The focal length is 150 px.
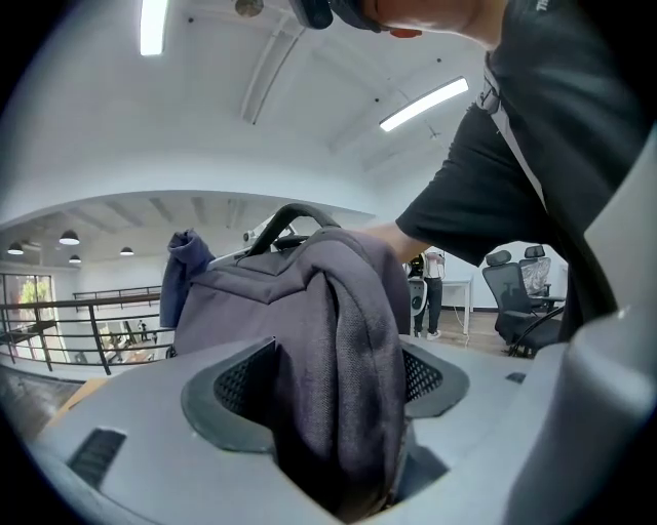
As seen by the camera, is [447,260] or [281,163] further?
[447,260]

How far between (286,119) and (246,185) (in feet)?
4.285

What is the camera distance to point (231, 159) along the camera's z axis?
1.705 m

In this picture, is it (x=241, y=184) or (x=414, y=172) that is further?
(x=414, y=172)

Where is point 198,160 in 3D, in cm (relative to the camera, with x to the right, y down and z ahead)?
(-170.2, -131.1, 143.9)

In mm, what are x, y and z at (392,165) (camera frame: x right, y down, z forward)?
(1372, -2104, 2958)

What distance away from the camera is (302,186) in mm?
2342

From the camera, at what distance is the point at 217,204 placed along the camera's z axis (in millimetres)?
4089

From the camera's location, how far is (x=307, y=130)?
2222 millimetres

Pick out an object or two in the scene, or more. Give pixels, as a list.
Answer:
- cloth (182,273)
- backpack (340,337)

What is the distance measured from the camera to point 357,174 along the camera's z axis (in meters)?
3.139

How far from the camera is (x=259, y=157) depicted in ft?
6.374

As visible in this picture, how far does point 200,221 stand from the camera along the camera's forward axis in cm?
471.6

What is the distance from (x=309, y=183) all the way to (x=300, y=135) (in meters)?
0.972

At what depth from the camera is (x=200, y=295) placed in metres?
0.158

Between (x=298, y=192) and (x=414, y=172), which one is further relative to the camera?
(x=414, y=172)

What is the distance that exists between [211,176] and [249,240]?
211.2 centimetres

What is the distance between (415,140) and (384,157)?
27.93 inches
